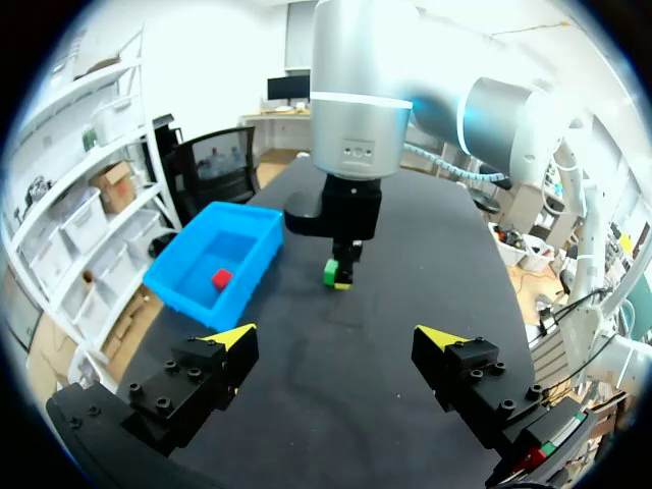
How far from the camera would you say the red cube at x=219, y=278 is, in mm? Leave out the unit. 304
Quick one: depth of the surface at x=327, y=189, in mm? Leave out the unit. 221
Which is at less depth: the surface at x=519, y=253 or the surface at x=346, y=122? surface at x=346, y=122
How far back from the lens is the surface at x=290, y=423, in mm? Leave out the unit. 187
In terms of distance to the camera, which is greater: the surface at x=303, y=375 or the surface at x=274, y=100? surface at x=274, y=100
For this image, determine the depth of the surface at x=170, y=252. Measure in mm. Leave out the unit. 291
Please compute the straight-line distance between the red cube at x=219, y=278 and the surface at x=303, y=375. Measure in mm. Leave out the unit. 194
